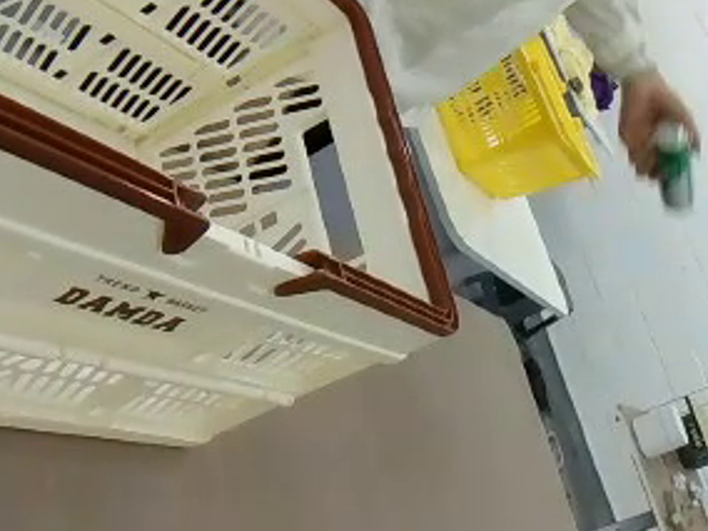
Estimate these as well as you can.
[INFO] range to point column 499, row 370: 121.9 centimeters
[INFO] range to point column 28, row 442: 47.3 centimeters
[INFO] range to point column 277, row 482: 66.0 centimeters
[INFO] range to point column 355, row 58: 59.8 centimeters
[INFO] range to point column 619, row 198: 458.7 centimeters
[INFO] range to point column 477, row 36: 91.5 centimeters
